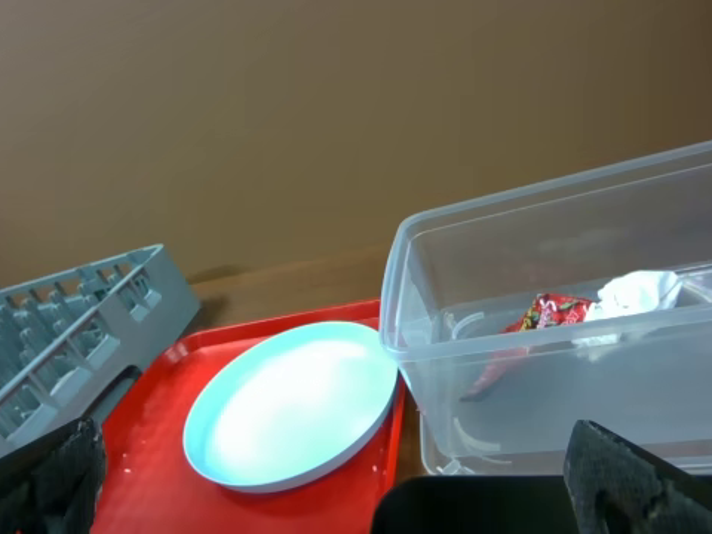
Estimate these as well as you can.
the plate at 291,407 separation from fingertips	12.5 inches
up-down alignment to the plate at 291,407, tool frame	7.9 inches down
